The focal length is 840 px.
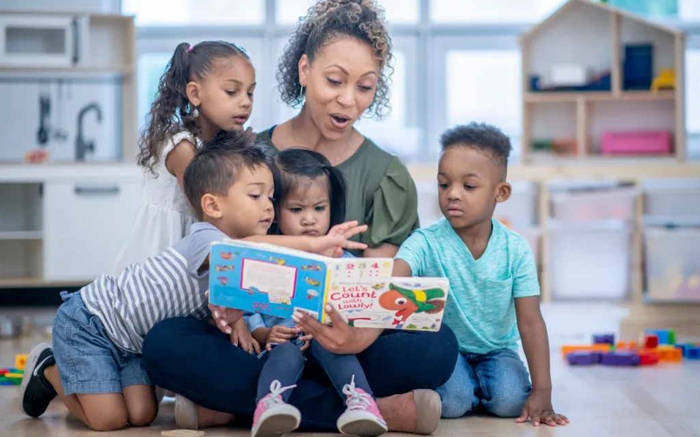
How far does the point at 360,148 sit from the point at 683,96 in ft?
9.53

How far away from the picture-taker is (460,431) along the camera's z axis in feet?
6.15

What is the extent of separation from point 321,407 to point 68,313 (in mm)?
608

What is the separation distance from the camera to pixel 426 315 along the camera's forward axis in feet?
5.50

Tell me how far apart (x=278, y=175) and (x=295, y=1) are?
3305mm

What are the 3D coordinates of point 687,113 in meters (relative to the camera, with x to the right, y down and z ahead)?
(1.97, -0.61, 4.89)

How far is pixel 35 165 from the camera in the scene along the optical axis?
4.29 meters

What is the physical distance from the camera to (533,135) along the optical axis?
4.84 m

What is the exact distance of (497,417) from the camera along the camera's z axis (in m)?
2.04

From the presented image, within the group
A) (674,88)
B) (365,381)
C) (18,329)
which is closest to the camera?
(365,381)

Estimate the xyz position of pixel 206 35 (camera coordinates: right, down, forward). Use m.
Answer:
(-0.87, -1.11, 5.07)

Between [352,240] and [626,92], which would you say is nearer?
[352,240]

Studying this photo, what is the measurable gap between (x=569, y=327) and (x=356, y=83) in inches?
83.4

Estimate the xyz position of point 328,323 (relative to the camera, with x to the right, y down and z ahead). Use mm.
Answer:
(-45, 214, 1708)

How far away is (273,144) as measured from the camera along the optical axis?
2.29m

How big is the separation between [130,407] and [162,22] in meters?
3.60

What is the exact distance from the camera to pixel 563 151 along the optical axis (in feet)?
15.5

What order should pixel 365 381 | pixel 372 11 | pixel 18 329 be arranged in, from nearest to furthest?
pixel 365 381, pixel 372 11, pixel 18 329

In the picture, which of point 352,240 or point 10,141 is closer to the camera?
point 352,240

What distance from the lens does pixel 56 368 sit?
2.00 metres

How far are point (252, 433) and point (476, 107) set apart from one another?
3.73 metres

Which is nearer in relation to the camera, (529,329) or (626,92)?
(529,329)

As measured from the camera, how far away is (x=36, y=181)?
4294mm
